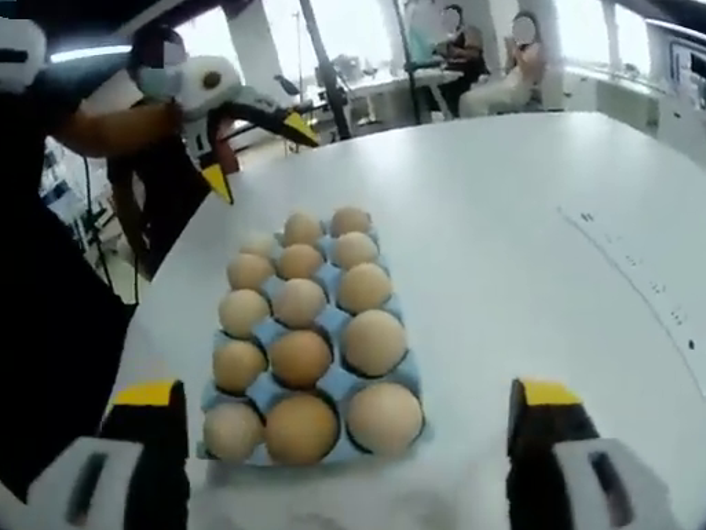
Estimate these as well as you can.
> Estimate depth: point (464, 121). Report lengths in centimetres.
about 61.4 cm
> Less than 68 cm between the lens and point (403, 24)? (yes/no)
no
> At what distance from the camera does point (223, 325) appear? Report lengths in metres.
about 0.198 m
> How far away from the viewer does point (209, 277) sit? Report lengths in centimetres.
about 33.0 cm
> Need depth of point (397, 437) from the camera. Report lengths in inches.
about 4.7 in
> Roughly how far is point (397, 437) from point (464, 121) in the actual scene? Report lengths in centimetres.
about 70.4 cm
